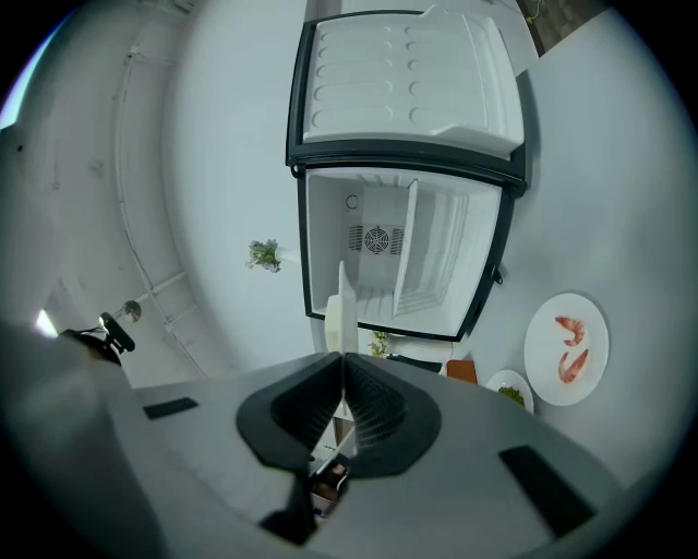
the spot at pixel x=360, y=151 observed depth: 245 millimetres
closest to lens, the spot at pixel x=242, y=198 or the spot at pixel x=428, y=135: The spot at pixel x=428, y=135
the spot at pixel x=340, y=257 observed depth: 619 millimetres
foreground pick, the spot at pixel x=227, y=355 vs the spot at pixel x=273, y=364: The spot at pixel x=273, y=364
